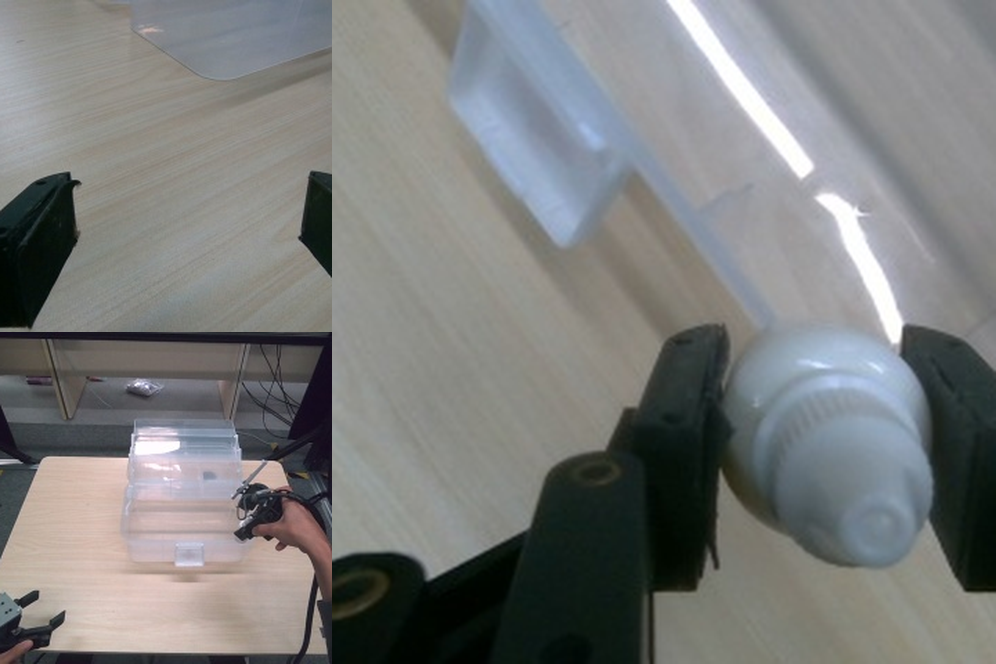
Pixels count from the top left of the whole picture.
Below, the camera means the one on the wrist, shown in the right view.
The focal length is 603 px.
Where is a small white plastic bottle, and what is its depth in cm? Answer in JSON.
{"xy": [828, 441], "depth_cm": 7.2}
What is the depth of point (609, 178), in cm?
17.4
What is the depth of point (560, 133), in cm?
18.9
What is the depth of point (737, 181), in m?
0.259
